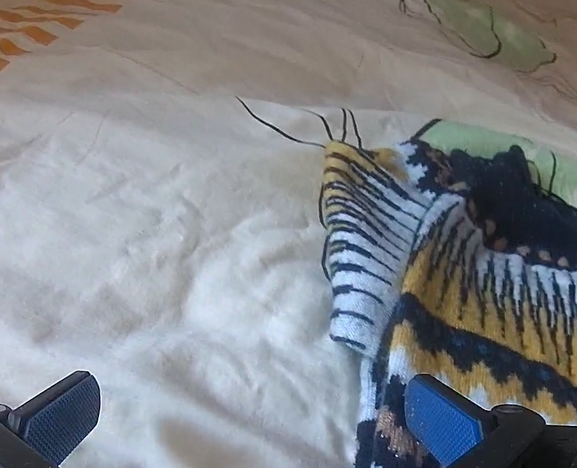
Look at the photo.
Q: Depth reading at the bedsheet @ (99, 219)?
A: 0.209 m.
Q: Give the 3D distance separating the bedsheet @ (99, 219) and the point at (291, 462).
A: 0.131 m.
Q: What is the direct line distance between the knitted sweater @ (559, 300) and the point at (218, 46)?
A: 0.301 m.
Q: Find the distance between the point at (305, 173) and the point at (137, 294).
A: 0.121 m.
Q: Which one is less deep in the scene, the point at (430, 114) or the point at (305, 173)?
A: The point at (305, 173).
